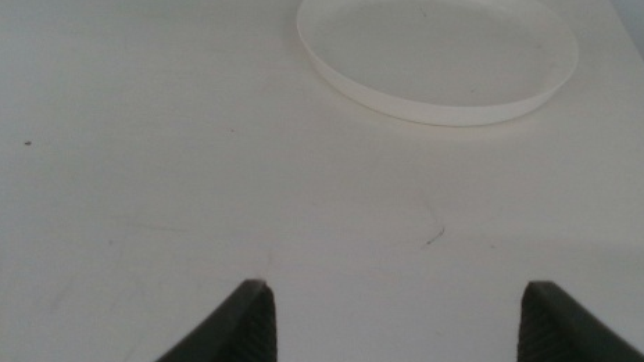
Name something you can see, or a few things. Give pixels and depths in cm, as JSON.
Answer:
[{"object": "white bowl", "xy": [439, 43], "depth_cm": 43.4}]

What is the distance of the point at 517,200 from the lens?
1.045 feet

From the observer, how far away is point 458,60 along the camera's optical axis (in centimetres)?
41.9

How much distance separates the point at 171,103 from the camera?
36.9cm

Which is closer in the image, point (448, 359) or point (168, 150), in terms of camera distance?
point (448, 359)

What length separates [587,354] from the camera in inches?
3.37

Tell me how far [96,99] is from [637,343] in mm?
304

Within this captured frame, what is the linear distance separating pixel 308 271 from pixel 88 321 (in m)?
0.09

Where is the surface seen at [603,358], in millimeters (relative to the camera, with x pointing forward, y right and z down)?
(85, 38, 24)

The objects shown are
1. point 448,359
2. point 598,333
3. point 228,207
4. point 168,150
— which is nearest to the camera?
point 598,333

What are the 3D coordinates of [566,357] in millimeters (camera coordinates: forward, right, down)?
(92, 36, 26)

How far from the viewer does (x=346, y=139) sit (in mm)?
351

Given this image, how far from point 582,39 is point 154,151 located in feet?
1.04

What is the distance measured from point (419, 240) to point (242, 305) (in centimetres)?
20.2

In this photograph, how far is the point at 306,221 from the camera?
303 millimetres

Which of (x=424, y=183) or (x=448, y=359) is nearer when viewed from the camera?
(x=448, y=359)

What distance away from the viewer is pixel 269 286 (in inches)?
10.80

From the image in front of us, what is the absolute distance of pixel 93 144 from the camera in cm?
33.9
